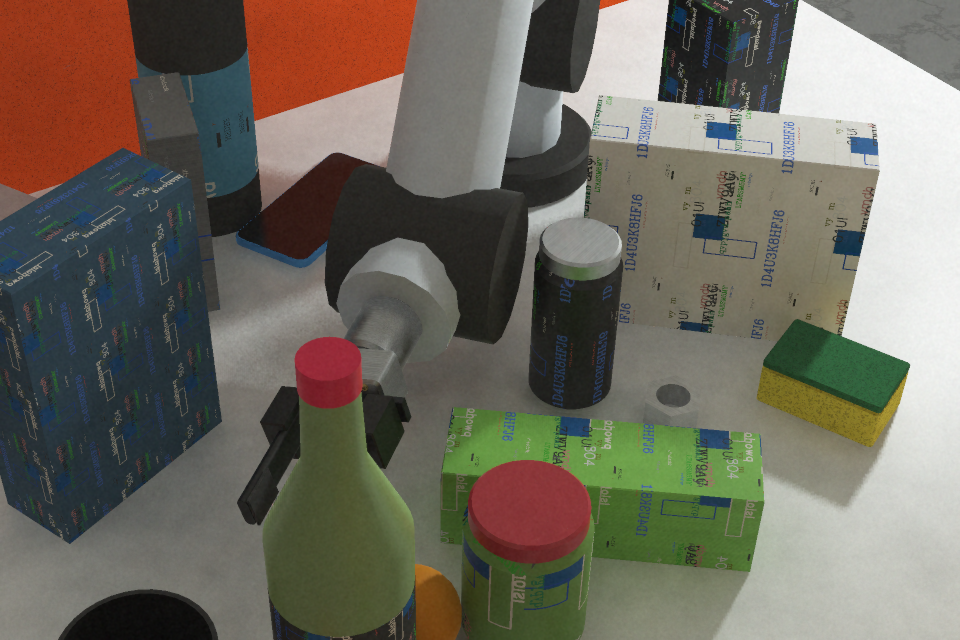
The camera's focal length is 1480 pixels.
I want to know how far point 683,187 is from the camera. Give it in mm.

1069 mm or so.

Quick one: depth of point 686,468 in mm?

Maybe 944 mm.

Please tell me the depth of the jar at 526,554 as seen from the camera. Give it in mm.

836 mm or so.

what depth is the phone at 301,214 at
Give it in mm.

1247 mm from the camera.

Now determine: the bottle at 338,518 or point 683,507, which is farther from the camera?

Point 683,507 is further.

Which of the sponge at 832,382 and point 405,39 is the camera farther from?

Point 405,39 is deeper.

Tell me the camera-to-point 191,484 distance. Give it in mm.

About 1016 mm from the camera.

